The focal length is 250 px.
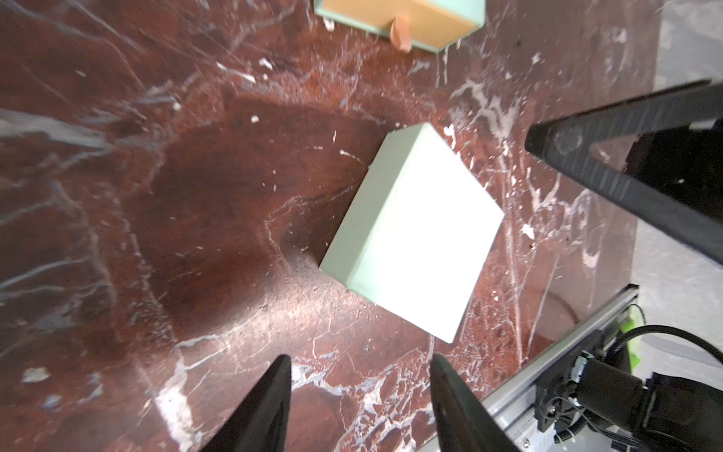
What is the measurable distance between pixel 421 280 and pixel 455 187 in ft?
0.175

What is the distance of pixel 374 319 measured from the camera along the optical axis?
0.174 meters

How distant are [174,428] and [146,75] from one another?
0.480ft

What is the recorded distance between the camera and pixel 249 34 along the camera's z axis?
11.8 cm

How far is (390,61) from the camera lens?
15.9 centimetres

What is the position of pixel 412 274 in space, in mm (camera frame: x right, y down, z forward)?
(28, 25, 136)

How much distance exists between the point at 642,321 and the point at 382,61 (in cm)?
69.8

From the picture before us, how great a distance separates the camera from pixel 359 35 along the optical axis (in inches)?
5.76

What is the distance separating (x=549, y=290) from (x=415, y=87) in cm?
29.0

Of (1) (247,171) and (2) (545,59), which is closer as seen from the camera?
(1) (247,171)

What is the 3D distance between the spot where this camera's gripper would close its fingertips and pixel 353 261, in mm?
43

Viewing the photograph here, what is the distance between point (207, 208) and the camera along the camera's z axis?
11.6 centimetres

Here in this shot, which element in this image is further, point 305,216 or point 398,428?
point 398,428

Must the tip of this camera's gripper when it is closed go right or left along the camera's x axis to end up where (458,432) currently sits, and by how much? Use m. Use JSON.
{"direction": "right", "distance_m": 0.027}

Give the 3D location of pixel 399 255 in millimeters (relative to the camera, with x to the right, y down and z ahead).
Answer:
(21, 15, 131)

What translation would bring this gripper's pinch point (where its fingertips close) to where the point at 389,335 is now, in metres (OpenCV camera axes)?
(0.022, 0.024, 0.088)

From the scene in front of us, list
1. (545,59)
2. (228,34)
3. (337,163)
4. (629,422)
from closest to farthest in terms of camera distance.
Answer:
(228,34) → (337,163) → (545,59) → (629,422)

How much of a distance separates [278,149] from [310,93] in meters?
0.034

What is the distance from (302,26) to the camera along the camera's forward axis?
0.129 m

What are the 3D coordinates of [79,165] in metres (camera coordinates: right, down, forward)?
(-0.104, -0.021, 0.094)

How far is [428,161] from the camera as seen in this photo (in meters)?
0.134

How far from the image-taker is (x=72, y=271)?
96 millimetres

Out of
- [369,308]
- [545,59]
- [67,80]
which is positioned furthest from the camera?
[545,59]

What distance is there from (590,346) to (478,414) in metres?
0.462

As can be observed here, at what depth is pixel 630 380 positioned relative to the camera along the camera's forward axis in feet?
1.032

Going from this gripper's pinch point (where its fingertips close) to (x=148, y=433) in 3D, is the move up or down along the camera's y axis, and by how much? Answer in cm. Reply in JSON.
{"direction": "down", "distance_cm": 3.7}
